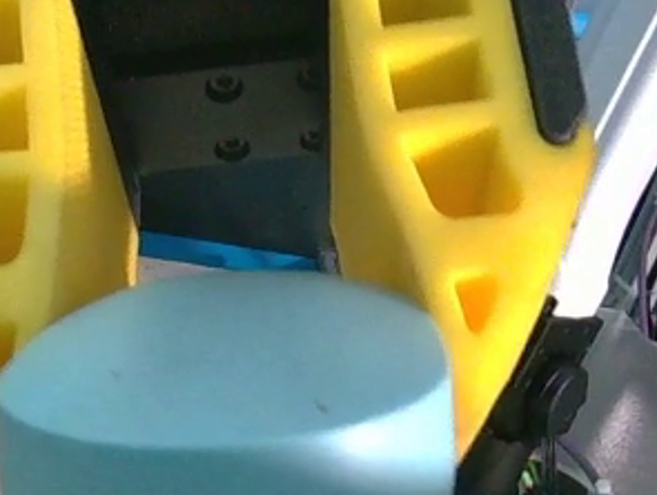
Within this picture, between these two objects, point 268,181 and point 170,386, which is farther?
point 268,181

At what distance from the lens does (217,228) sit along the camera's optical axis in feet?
2.526

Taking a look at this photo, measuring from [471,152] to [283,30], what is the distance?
0.056m

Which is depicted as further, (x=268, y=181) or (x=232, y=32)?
(x=268, y=181)

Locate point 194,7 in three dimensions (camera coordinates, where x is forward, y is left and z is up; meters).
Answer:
(0.136, 0.021, 0.037)

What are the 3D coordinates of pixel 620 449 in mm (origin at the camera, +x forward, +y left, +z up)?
(623, -204, -142)

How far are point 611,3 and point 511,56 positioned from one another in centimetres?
34.3

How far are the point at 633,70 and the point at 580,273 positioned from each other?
0.095 meters

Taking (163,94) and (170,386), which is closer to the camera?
(170,386)

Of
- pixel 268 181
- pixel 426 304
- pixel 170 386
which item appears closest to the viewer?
pixel 170 386

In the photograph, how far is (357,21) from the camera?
3.94 inches

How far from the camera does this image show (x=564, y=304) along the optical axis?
0.429 m

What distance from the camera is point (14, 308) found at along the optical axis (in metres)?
0.087

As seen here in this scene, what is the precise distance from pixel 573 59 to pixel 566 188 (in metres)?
0.015

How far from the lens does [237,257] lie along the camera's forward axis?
2.521 ft

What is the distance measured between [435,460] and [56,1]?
2.70 inches

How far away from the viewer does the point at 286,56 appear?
0.478ft

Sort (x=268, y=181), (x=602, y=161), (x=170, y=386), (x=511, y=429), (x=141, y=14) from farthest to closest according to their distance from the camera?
(x=268, y=181)
(x=511, y=429)
(x=602, y=161)
(x=141, y=14)
(x=170, y=386)

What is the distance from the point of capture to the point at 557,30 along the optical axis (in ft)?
0.329

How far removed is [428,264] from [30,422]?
46 millimetres

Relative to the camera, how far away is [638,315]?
0.807 m

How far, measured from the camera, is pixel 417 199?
94mm

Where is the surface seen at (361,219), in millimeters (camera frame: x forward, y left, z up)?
(103, -4, 3)
